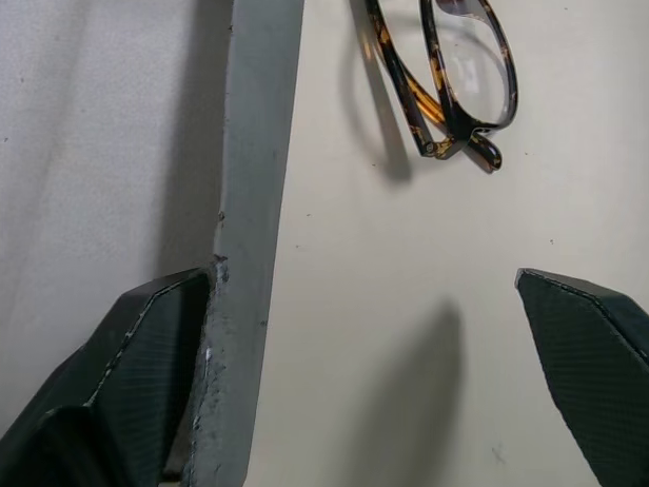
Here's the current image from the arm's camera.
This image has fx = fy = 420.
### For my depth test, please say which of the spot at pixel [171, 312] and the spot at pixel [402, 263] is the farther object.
The spot at pixel [402, 263] is further away.

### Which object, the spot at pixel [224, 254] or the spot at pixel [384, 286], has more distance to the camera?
Farther: the spot at pixel [384, 286]

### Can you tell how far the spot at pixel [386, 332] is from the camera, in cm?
The camera is 11.2 centimetres from the spot at pixel [386, 332].

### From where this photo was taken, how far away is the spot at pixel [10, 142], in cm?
It's 11.4 centimetres away.

